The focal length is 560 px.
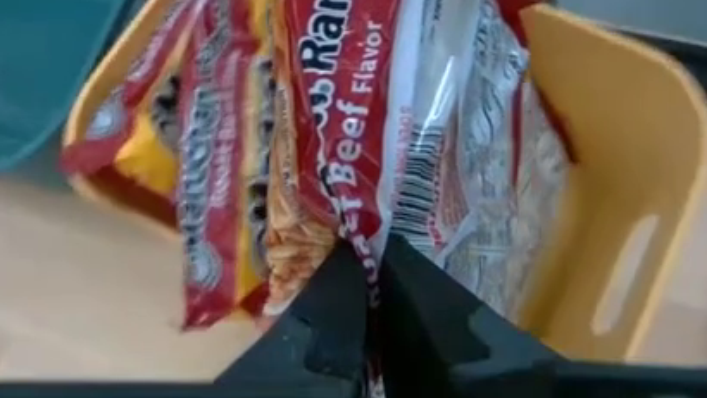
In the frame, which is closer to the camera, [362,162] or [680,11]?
[362,162]

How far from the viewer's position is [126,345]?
0.255 metres

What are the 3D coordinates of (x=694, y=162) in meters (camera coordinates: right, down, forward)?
(0.116, -0.013, 0.200)

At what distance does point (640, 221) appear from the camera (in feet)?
0.701

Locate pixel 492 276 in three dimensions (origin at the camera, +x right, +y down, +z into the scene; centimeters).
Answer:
(3.3, 1.8, 13.8)

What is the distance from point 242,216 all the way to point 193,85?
50mm

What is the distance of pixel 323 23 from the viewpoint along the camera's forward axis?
0.100 m

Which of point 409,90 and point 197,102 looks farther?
point 197,102

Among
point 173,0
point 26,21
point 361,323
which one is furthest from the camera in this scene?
point 26,21

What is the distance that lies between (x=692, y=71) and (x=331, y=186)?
0.852ft

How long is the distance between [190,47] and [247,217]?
0.067 m

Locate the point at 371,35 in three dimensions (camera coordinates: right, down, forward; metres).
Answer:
(0.003, -0.029, 0.100)

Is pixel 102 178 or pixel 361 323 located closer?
pixel 361 323

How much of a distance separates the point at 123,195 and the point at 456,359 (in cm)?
16.8

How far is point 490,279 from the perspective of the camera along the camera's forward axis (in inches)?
5.42

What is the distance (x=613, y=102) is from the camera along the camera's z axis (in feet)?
0.741

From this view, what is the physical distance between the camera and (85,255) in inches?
10.45

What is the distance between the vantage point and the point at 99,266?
26.4cm

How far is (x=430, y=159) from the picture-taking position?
0.361 ft

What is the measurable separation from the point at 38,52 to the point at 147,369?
0.181 m

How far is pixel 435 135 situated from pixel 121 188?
0.135 metres

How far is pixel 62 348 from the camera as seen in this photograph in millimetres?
254

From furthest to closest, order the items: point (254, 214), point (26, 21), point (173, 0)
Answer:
point (26, 21), point (173, 0), point (254, 214)
